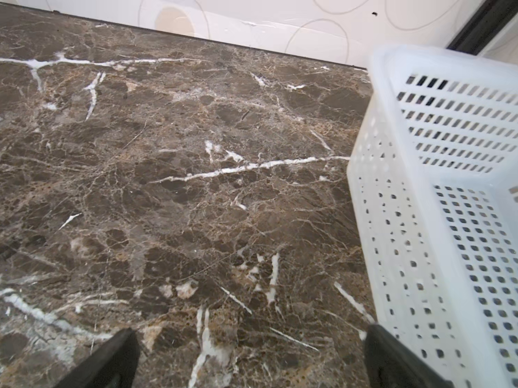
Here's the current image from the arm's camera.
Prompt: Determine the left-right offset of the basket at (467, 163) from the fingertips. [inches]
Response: Just about 9.4 inches to the right.

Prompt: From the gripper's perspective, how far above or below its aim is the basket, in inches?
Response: Offset is 0.5 inches up.

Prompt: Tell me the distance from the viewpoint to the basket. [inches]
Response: 10.2 inches from the camera.

